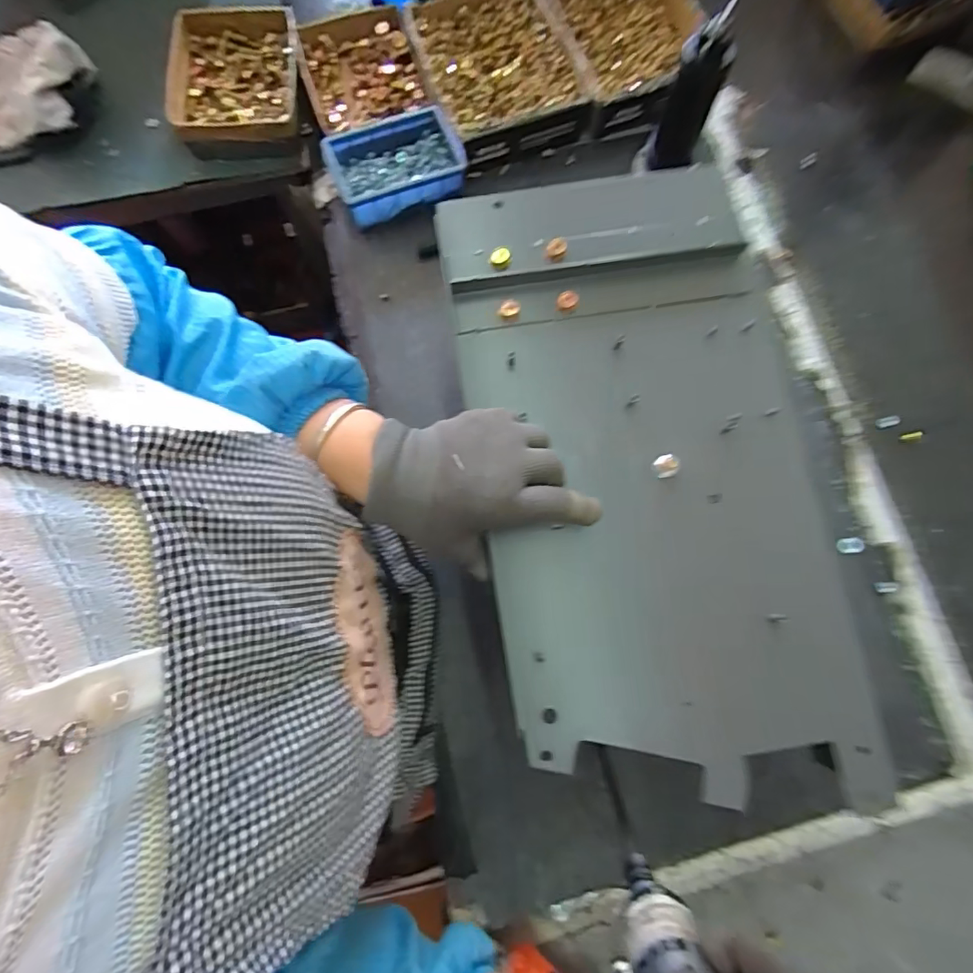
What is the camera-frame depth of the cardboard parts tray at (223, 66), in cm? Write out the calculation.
Edges: (231, 7), (231, 142)
Actual size across the view ≈ 16.3 cm
Size in the image = 142 - 7 = 135 px
Focal length ≈ 510 px
Distance = focal length × actual size / size in the image = 510 × 16.3 / 135 = 61.6 cm
